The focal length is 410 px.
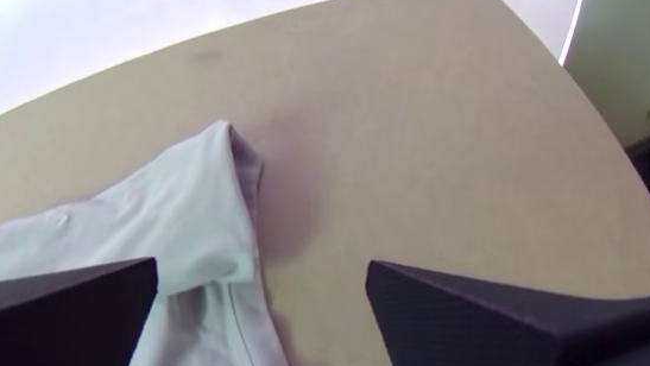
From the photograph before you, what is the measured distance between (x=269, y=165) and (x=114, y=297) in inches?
8.37

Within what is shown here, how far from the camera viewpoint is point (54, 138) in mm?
342

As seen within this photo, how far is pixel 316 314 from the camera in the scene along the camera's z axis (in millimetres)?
229

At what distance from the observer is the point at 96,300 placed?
7.4 cm

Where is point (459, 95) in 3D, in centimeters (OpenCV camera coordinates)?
(10.7, -6.7, 30.6)

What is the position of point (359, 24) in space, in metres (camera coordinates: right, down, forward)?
(0.036, -0.150, 0.368)

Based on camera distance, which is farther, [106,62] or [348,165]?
[106,62]

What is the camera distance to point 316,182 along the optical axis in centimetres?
27.9

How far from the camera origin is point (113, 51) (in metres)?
0.405

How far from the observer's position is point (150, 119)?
0.334 metres

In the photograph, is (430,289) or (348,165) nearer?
(430,289)

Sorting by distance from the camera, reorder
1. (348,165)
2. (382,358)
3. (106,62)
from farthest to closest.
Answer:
(106,62) → (348,165) → (382,358)

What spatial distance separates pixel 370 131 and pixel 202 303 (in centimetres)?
16.7

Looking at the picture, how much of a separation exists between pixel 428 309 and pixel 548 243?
0.633ft

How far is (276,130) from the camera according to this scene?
12.13 inches

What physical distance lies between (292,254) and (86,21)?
0.344 m

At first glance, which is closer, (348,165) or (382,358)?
(382,358)

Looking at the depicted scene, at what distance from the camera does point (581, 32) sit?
1.919 feet

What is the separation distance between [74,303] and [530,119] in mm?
310

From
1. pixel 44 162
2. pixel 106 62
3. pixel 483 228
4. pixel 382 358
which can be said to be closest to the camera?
pixel 382 358

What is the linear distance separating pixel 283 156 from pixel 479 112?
153 mm

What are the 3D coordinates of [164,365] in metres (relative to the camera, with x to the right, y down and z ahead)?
(-0.094, 0.113, 0.217)

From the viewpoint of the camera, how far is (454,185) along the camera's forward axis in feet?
0.866
